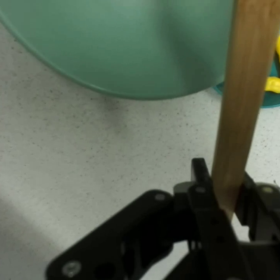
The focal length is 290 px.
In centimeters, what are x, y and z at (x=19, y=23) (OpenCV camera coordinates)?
(-6.3, -6.1, 15.5)

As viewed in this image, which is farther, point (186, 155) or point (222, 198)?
point (186, 155)

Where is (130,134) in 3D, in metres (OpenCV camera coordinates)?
(-0.010, -0.006, 0.298)

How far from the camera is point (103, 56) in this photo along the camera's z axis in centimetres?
18.7

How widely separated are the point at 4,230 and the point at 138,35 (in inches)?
13.60

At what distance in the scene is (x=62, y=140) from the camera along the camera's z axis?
31.0 cm

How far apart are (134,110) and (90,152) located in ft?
0.246

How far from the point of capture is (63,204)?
1.228 feet

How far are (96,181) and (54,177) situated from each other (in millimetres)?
50

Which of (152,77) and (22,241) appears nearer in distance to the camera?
(152,77)

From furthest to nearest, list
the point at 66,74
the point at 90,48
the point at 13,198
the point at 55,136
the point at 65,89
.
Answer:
the point at 13,198
the point at 55,136
the point at 65,89
the point at 90,48
the point at 66,74

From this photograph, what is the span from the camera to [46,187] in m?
0.357

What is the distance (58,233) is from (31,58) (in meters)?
0.256

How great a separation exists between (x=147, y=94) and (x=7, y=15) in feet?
0.273

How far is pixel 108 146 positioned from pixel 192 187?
193mm

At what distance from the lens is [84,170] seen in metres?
0.335

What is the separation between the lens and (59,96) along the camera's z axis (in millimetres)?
279

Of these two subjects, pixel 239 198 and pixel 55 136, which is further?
pixel 55 136

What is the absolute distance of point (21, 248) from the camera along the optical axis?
0.440 meters

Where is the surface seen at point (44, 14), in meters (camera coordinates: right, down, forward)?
(-0.055, -0.072, 0.170)

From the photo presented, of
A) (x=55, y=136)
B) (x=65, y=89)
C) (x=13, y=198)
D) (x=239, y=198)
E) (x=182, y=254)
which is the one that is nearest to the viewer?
(x=239, y=198)

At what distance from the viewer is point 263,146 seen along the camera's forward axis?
0.295 meters

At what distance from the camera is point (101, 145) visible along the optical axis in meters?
0.310
